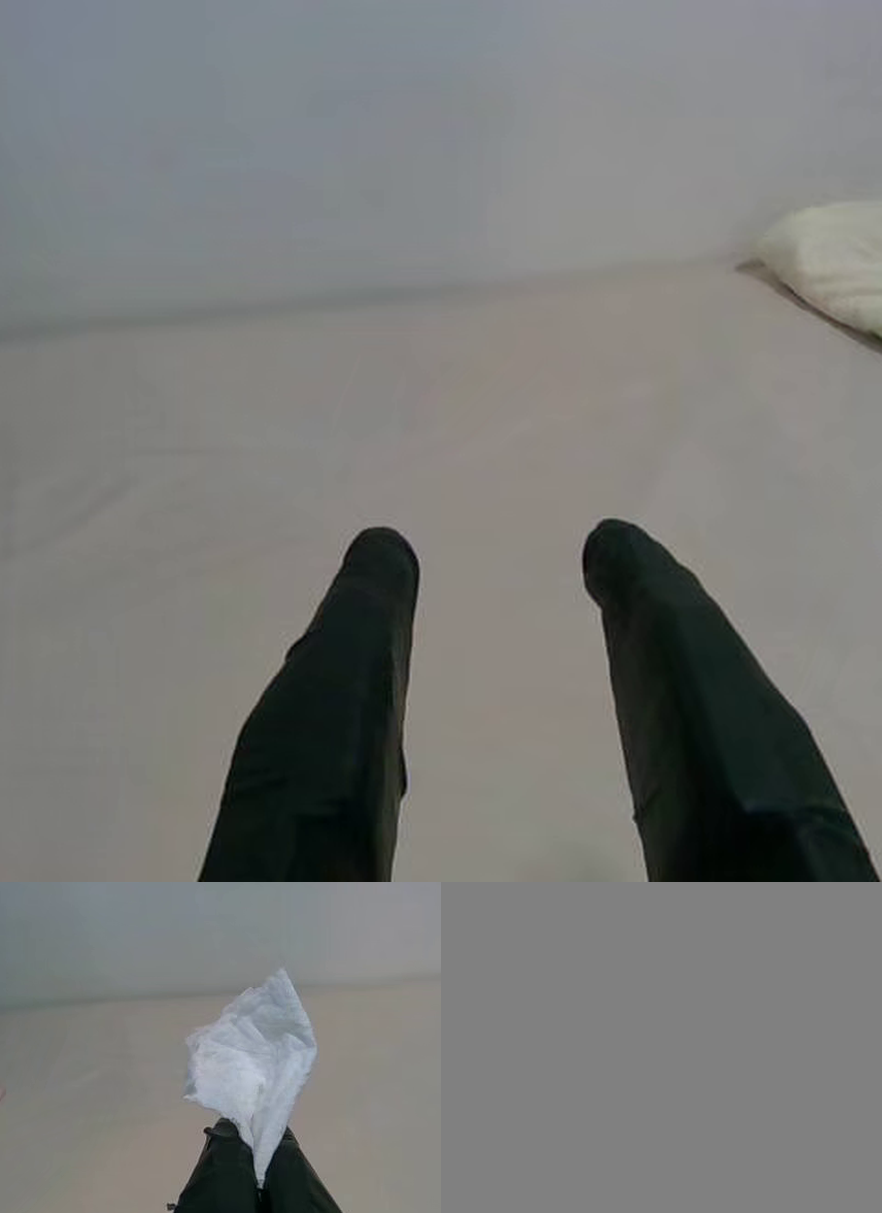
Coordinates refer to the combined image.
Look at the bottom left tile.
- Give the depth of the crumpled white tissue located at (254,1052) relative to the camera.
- 10.8 cm
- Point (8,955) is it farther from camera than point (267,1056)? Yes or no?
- yes
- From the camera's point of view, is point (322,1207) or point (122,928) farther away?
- point (122,928)
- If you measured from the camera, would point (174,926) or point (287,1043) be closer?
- point (287,1043)
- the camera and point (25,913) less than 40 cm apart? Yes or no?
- no
